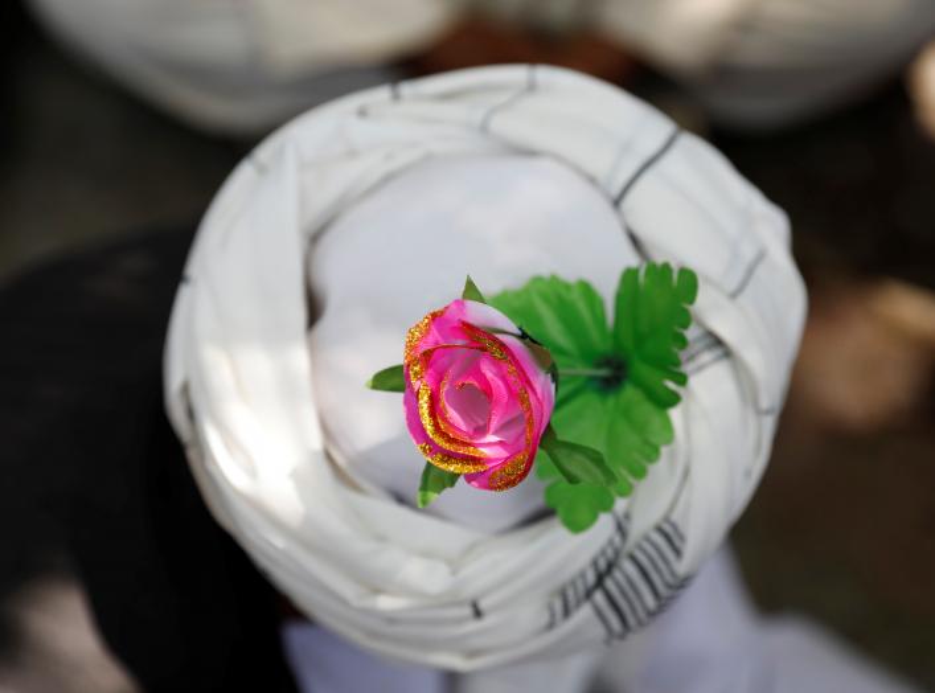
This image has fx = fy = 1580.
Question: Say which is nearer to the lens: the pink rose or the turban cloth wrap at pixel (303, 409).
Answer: From the camera's viewpoint, the closer of the pink rose and the turban cloth wrap at pixel (303, 409) is the pink rose.

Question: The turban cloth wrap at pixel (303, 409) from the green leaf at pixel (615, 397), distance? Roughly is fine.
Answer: Measured in 3D, the distance from the turban cloth wrap at pixel (303, 409) to the green leaf at pixel (615, 397) is 131mm.

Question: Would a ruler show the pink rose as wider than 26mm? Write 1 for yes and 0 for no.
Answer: 1

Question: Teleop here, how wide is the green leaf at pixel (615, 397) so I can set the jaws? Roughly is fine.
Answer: The green leaf at pixel (615, 397) has a width of 82mm.

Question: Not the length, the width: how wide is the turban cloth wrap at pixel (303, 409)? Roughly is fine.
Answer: Width-wise, the turban cloth wrap at pixel (303, 409) comes in at 256mm.

